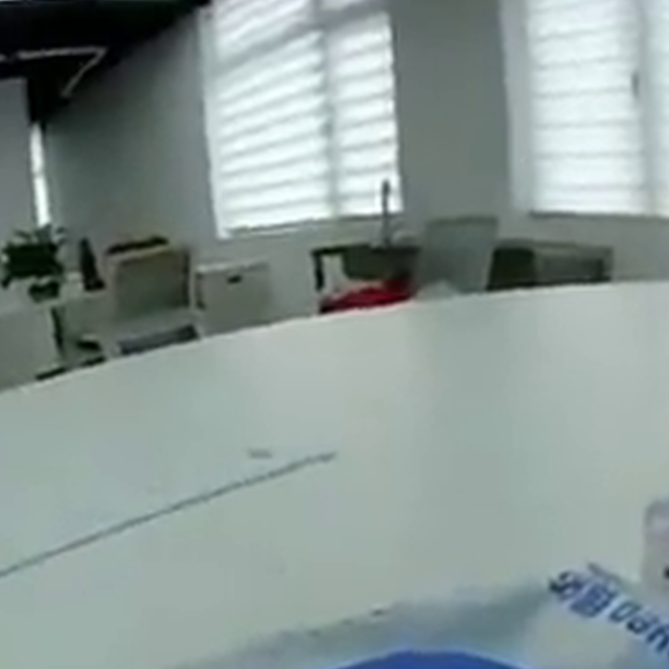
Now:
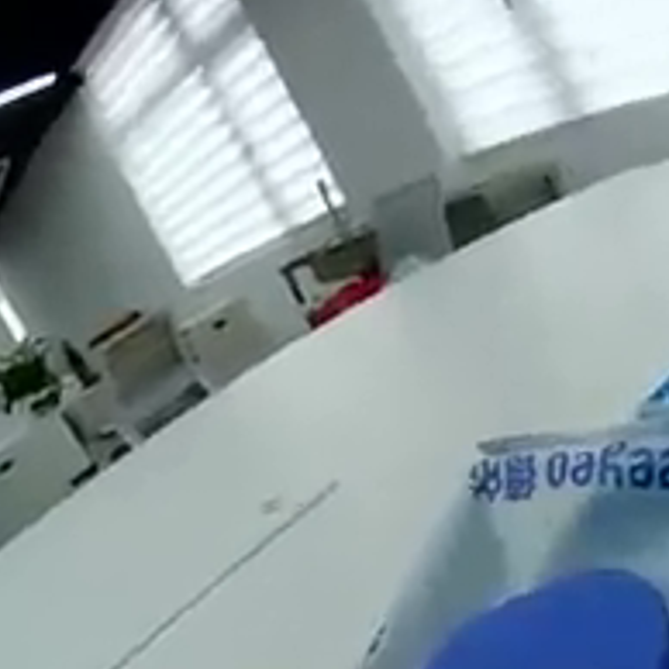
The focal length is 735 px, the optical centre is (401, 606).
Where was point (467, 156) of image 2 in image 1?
[534, 213]
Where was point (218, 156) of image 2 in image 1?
[301, 122]
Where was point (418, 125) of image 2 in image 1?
[500, 167]
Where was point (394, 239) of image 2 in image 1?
[433, 262]
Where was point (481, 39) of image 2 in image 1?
[594, 111]
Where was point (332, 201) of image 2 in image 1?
[389, 205]
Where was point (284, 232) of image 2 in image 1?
[331, 217]
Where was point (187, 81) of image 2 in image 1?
[303, 40]
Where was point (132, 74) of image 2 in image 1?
[256, 13]
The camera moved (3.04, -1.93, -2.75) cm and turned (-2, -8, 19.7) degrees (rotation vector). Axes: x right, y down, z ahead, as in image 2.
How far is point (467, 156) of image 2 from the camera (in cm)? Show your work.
In image 1: (534, 213)
Lens distortion: too large to triangulate
Depth ≈ 239.8 cm
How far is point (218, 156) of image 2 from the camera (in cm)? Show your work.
In image 1: (301, 122)
Lens distortion: too large to triangulate
Depth ≈ 329.7 cm
